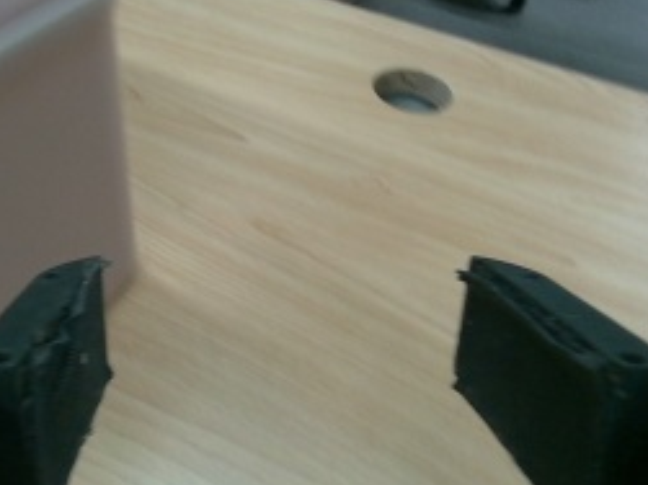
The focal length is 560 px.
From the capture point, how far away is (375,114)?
34.5cm

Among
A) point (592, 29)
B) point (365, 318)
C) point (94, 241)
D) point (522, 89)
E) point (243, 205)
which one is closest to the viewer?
point (94, 241)

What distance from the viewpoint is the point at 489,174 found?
1.058 feet

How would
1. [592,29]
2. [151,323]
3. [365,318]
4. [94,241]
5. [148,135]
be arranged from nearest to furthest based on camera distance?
[94,241] < [151,323] < [365,318] < [148,135] < [592,29]

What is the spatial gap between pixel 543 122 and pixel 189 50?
22.6 centimetres

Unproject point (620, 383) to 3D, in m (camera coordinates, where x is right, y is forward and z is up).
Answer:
(0.035, 0.072, -0.017)

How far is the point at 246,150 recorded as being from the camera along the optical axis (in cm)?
30.7

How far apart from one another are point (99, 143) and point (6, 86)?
0.145 feet

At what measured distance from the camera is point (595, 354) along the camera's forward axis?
0.076 metres

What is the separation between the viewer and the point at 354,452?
20.3 cm

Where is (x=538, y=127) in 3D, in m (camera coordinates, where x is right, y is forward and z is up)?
(0.125, 0.359, 0.068)

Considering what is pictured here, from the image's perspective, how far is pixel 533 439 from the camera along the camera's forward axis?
0.282ft

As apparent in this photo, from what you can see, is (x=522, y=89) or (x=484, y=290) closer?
(x=484, y=290)

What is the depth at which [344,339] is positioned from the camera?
0.235m

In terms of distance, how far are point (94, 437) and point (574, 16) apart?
195.5cm

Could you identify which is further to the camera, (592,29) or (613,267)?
(592,29)

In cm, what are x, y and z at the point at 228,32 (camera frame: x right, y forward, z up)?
(-6.7, 38.8, 14.6)

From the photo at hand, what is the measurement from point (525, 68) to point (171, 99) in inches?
9.37

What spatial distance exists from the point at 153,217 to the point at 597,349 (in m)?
0.221

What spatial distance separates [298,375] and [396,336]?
0.152ft

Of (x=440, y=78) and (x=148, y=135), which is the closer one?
(x=148, y=135)

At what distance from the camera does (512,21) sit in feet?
5.713

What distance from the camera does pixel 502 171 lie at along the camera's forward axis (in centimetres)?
32.5
